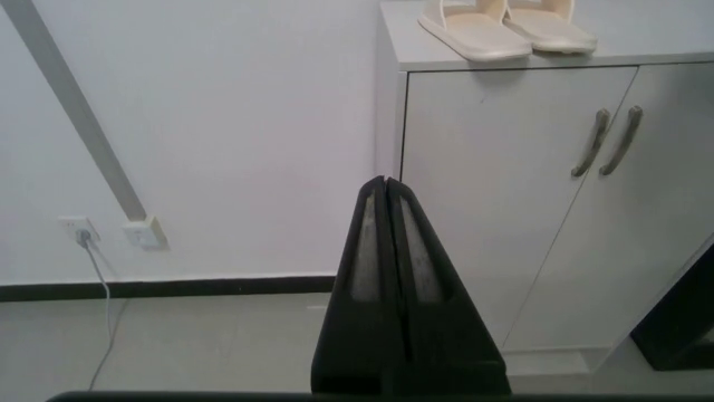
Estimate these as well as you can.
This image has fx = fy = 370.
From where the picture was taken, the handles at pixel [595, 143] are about 0.386 m away.
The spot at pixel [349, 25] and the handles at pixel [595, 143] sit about 0.364 m from each other.
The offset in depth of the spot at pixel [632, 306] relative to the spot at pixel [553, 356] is -0.187 m.
